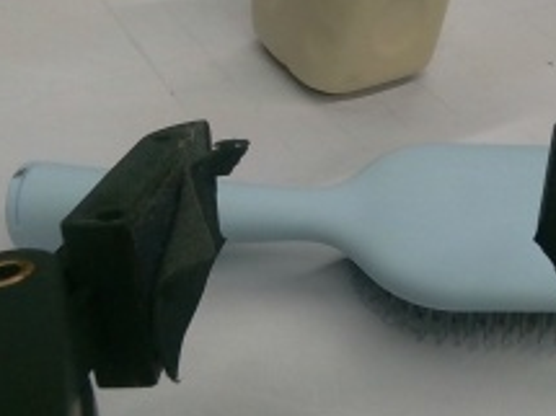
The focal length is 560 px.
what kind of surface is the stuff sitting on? It's a plain, pale grey-white surface with a few faint lines.
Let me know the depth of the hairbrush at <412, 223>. Seen from the camera, the hairbrush at <412, 223> lies at a depth of 173mm.
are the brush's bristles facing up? No, they're pointing down toward the surface.
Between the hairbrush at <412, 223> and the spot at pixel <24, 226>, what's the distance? The 3D distance between the hairbrush at <412, 223> and the spot at pixel <24, 226> comes to 120mm.
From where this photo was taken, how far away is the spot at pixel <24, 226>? From where the picture was taken, the spot at pixel <24, 226> is about 185mm away.
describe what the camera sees A light blue paddle hairbrush lies bristles down on a pale surface, with its handle toward the left. Behind it at the top is the lower part of a beige object with rounded corners. Dark gripper parts show at the left and right, and the left one covers part of the handle.
